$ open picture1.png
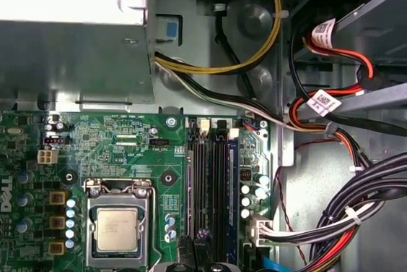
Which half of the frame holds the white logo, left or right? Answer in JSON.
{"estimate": "left"}
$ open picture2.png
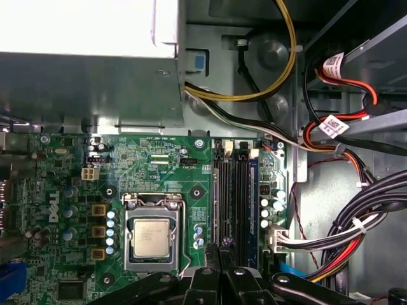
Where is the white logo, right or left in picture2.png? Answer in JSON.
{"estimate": "left"}
